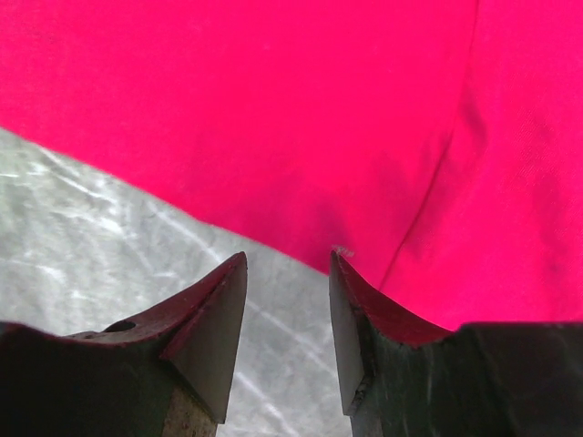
Prompt: how much distance between gripper fingers and the cloth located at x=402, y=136
(in metres)
Response: Around 0.067 meters, I'd say.

